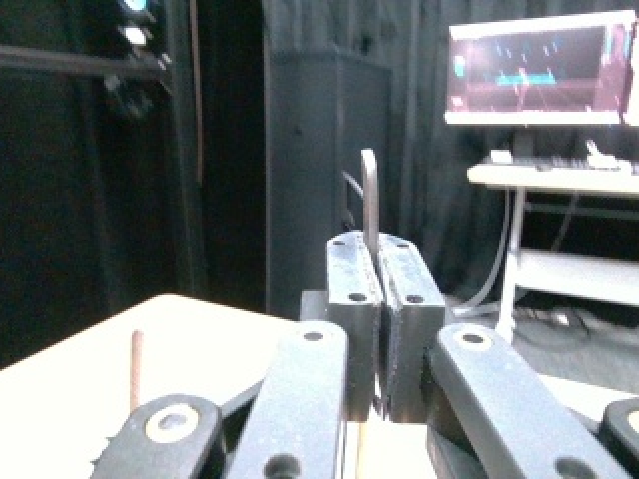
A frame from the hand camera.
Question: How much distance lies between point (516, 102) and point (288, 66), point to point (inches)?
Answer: 33.8

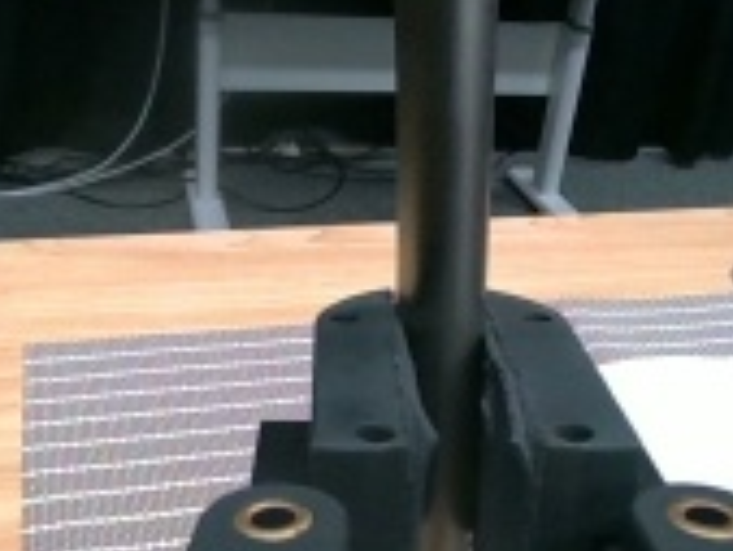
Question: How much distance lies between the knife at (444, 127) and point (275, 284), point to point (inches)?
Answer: 13.0

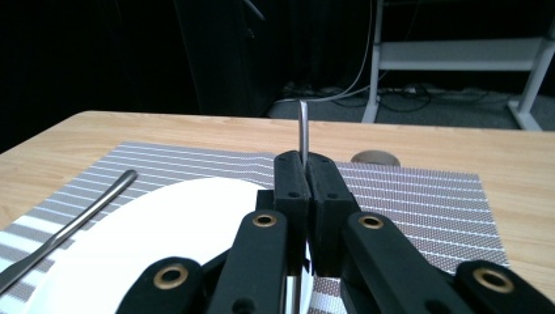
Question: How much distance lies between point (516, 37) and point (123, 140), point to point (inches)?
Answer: 69.8

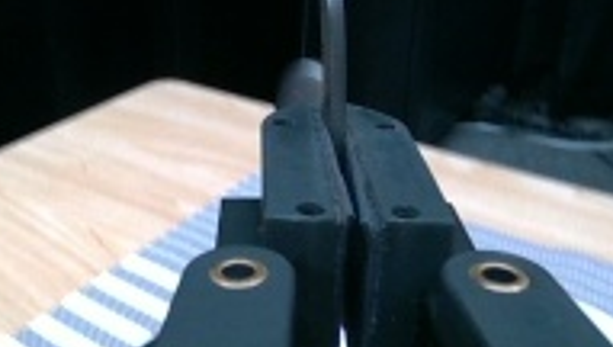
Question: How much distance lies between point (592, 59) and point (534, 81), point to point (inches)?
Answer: 7.6

